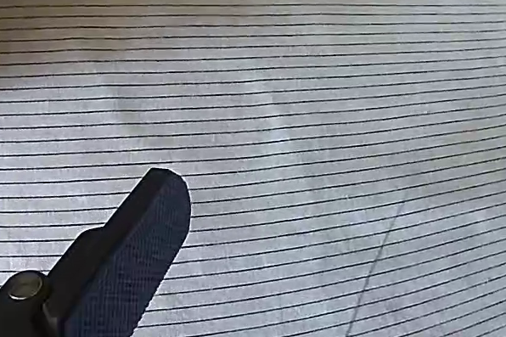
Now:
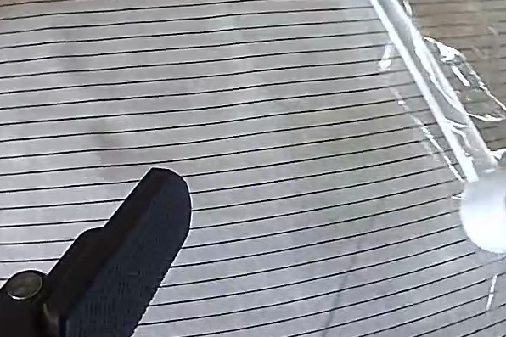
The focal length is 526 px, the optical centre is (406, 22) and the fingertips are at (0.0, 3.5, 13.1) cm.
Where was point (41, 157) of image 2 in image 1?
[102, 196]
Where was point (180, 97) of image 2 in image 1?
[220, 148]
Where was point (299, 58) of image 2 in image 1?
[318, 117]
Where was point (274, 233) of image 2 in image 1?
[302, 260]
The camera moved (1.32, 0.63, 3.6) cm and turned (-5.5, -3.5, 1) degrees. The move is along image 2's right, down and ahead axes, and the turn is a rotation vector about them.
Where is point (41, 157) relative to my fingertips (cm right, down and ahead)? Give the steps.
In image 1: (102, 196)
Lens distortion: too large to triangulate
Depth by eye ~ 11.8 cm
Right of the camera ~ -10.3 cm
Down from the camera ~ 3.8 cm
From the fingertips = (right, down, depth) - fingertips = (-10.3, 3.8, 11.8) - (0.0, 3.5, 13.1) = (-10.3, 0.3, -1.3) cm
Between the fingers? no
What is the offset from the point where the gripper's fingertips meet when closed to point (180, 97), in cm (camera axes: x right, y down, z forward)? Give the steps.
In image 1: (220, 148)
Lens distortion: large, but it mostly cancels out here
With the camera's turn undone = (220, 148) rotated by (5.5, 3.5, -1) degrees = (260, 97)
Disparity in x = 260 - 180 = 80 px
Pixels from centre = 260 - 406 = -146 px
Depth = (focal length * move right - pixels from centre * move ahead) / disparity = (526 * 1.32 - (-146) * 3.6) / 80 = (694.32 - (-525.6)) / 80 = 1219.92 / 80 = 15.2 cm
Right of the camera ~ -7.0 cm
Down from the camera ~ 2.3 cm
From the fingertips = (right, down, depth) - fingertips = (-7.0, 2.3, 15.2) - (0.0, 3.5, 13.1) = (-7.0, -1.2, 2.1) cm
Between the fingers? no
